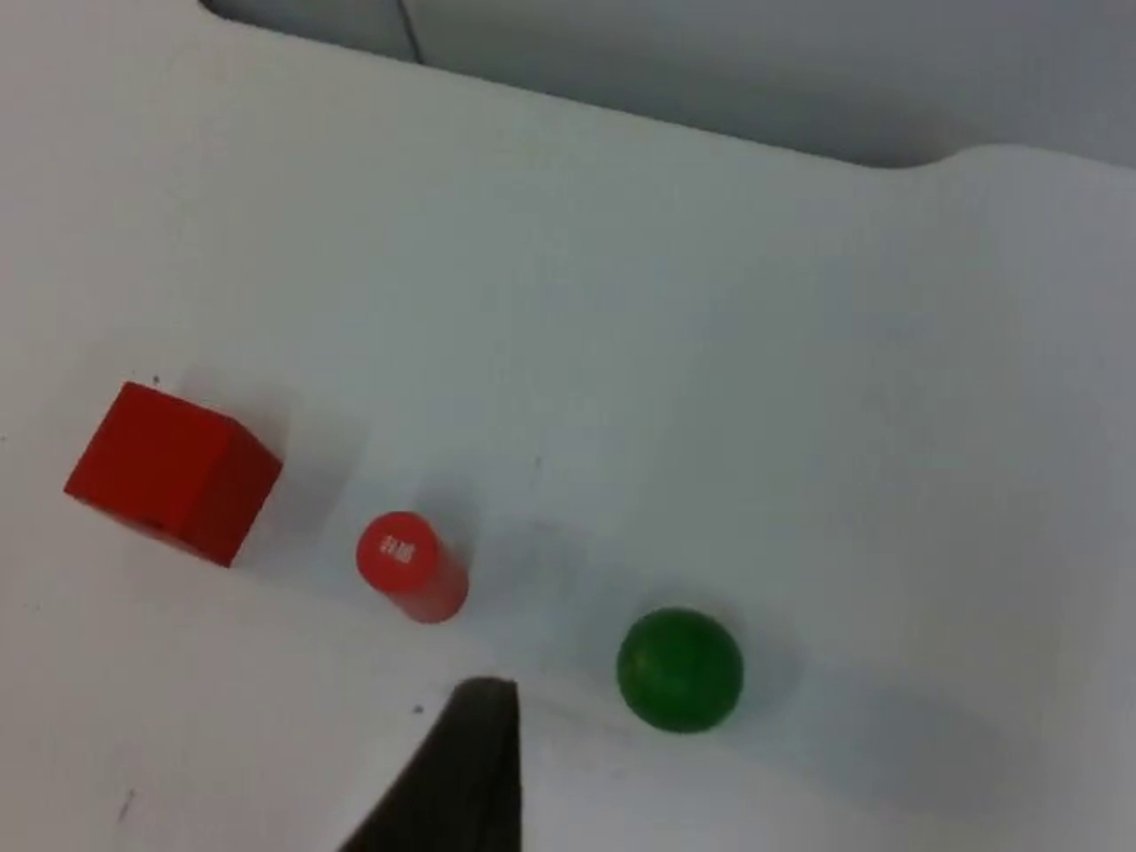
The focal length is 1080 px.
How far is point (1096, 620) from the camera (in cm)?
39.2
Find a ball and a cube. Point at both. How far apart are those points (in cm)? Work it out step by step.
Ball: at (678, 668), depth ≈ 36.1 cm
Cube: at (171, 473), depth ≈ 38.8 cm
Gap across the image ≈ 19.0 cm
Depth gap = 38.8 − 36.1 = 2.7 cm
Distance = √(gap across the image² + depth gap²) = √(19.0² + 2.7²) = 19.2 cm
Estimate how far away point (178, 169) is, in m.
0.497
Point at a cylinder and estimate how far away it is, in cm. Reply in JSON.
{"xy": [410, 565], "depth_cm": 36.0}
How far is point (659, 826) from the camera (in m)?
0.380
